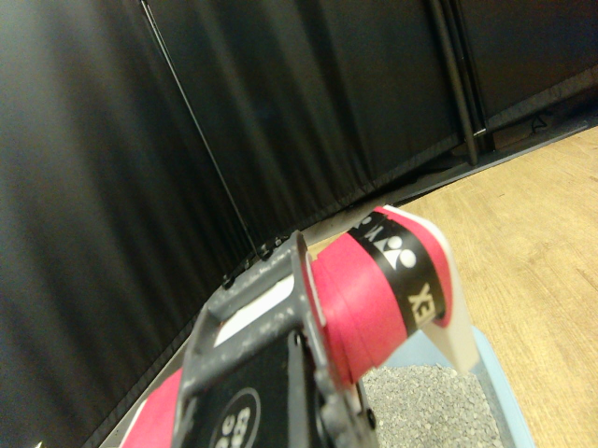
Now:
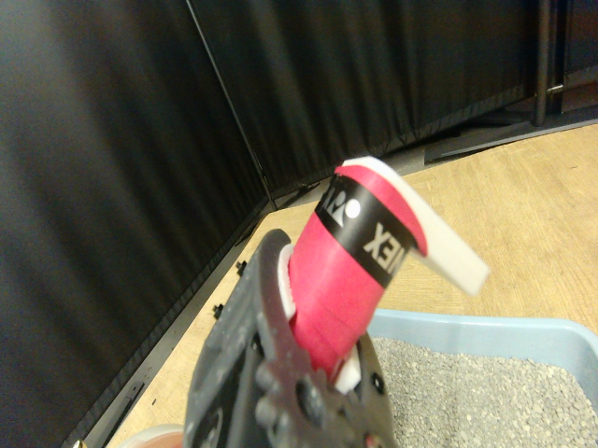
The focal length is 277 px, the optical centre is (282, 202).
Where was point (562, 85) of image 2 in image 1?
[485, 129]
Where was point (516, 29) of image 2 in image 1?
[436, 91]
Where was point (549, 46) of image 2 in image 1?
[467, 99]
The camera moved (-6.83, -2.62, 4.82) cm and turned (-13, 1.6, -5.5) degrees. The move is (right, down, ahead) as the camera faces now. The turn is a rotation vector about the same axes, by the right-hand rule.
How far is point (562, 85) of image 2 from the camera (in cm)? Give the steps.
Same point in image 1: (485, 129)
Lens distortion: small
Corrected for the turn = (485, 129) rotated by (13, -1.6, 5.5) degrees = (499, 80)
Shift in x = 499 - 562 = -63 px
Pixels from centre = 499 - 282 = 217 px
Depth = (focal length * move right - pixels from centre * move ahead) / shift = (277 * (-6.83) - 217 * 4.82) / (-63) = (-1891.91 - 1045.94) / (-63) = -2937.85 / (-63) = 46.6 cm
